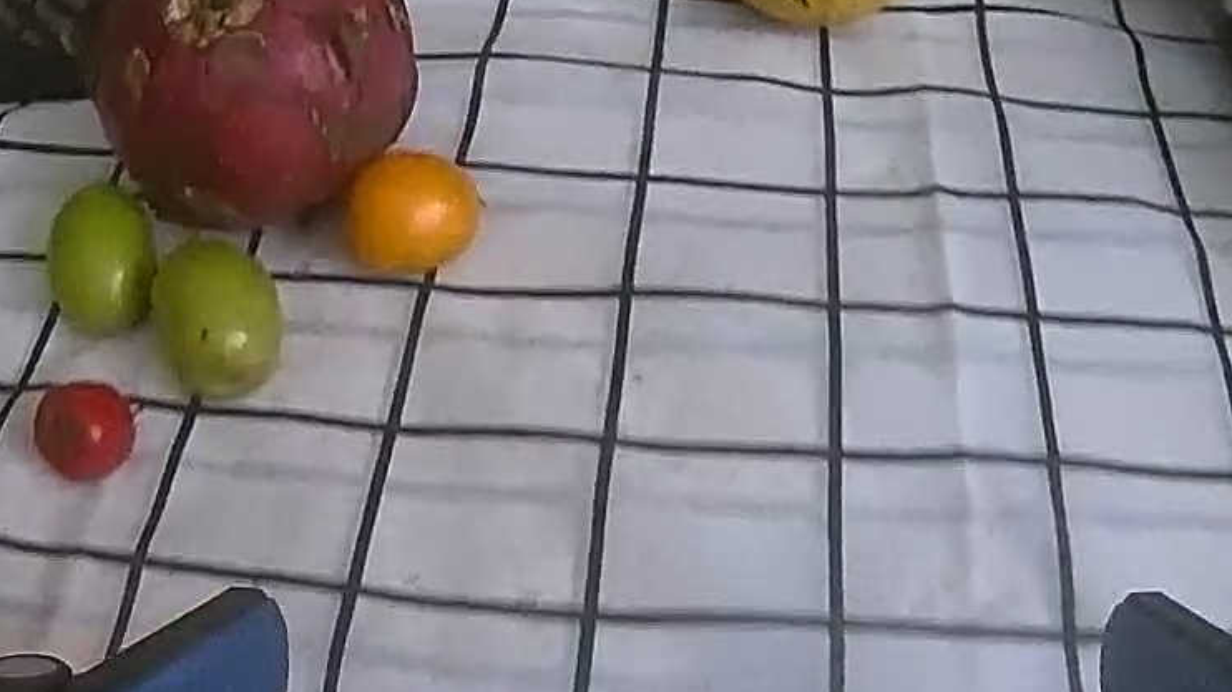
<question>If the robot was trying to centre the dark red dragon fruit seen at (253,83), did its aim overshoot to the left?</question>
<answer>no</answer>
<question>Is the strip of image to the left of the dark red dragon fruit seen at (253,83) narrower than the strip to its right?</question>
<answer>yes</answer>
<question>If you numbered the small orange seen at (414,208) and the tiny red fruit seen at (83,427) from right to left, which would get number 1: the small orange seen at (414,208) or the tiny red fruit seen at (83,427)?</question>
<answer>the small orange</answer>
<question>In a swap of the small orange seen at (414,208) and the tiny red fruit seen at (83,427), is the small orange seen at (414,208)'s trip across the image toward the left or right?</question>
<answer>left</answer>
